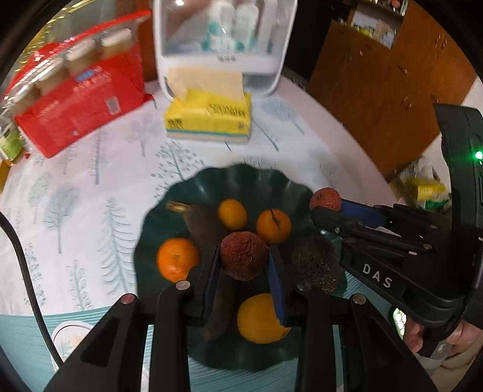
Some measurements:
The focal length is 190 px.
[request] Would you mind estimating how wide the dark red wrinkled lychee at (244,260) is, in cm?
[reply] 2.8 cm
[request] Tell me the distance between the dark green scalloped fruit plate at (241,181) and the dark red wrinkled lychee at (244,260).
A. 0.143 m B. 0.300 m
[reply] A
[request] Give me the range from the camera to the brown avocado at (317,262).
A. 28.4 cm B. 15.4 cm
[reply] B
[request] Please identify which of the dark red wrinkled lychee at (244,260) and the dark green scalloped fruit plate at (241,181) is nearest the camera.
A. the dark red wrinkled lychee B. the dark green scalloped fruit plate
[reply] A
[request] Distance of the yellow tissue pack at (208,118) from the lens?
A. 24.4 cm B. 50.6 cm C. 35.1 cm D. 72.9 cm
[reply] A
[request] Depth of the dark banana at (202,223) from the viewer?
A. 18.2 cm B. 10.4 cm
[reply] A
